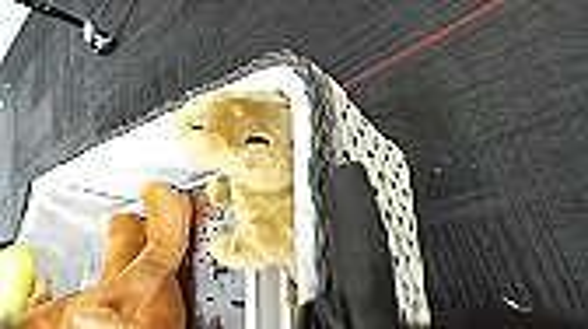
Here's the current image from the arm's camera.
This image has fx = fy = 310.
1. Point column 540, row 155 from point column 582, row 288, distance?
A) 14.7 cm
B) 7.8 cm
A
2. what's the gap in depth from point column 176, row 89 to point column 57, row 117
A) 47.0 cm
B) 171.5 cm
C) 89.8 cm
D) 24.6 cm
A
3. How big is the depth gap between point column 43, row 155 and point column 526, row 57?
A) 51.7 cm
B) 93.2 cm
B
